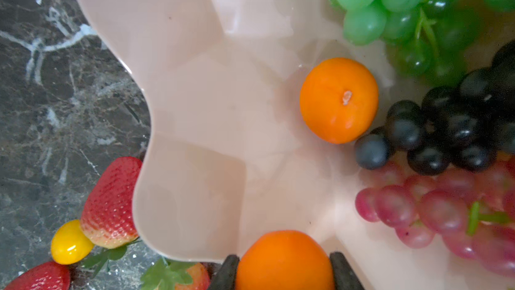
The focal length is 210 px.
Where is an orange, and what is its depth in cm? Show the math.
Location: (284, 283)
Opposite edges: (235, 282), (334, 282)
Span in pixels = 334 - 235 = 99 px
Actual span ≈ 3.7 cm
Distance from the camera = focal length · actual span / span in pixels = 210 · 3.7 / 99 = 7.8 cm
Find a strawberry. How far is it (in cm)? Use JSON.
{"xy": [107, 224], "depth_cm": 13.6}
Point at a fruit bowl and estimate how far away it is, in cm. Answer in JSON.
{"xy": [219, 35], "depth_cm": 11.0}
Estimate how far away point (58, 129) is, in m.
0.163
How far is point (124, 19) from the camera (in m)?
0.083
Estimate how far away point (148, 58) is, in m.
0.092
